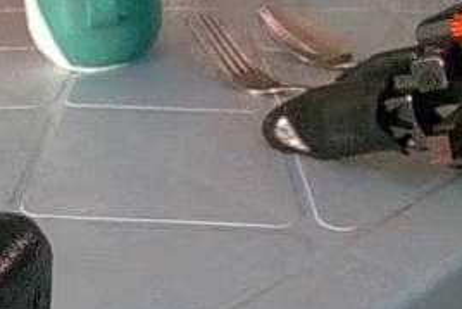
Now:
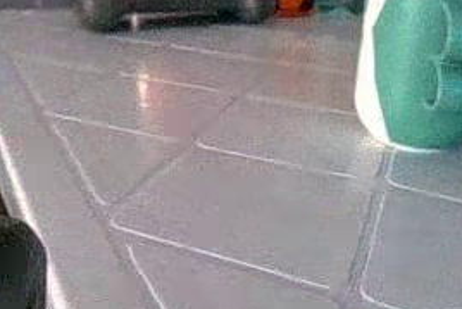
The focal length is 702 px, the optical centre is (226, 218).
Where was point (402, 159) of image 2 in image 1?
[84, 80]
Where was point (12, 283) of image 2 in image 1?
on the gripper
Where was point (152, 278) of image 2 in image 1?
out of view
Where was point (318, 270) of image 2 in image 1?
out of view
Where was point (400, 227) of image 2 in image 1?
[70, 142]
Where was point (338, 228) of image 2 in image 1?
[8, 157]
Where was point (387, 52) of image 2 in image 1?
out of view
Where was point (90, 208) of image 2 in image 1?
out of view
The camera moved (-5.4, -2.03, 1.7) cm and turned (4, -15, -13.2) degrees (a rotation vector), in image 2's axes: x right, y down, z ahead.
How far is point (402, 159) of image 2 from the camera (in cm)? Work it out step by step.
Match in image 1: (84, 80)
Lens distortion: small
With the camera's turn undone = (84, 80) rotated by (-4, 15, 13.2) degrees = (297, 124)
Shift in x = 297 - 402 = -105 px
Pixels from centre = 297 - 226 = 71 px
Depth = (focal length × move right - pixels from centre × move ahead) / shift = (702 × (-5.4) - 71 × 1.7) / (-105) = (-3790.8 - 120.7) / (-105) = -3911.5 / (-105) = 37.3 cm
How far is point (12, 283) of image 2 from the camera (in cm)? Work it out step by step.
Match in image 1: it moves with the camera, so can't triangulate
Depth ≈ 8.7 cm
